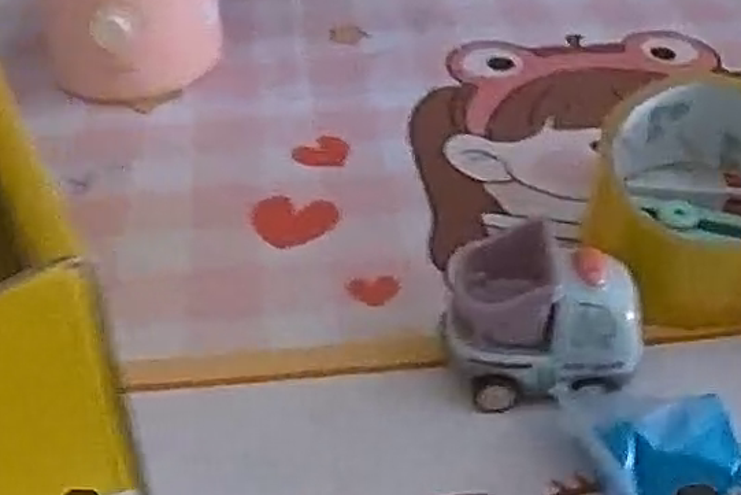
> Which direction, left or right, would you tug the yellow tape roll to get it nearer the middle of the image?
A. left
B. right
A.
> Pushing it away from the image centre, which direction does the yellow tape roll go: left or right?
A. right
B. left
A.
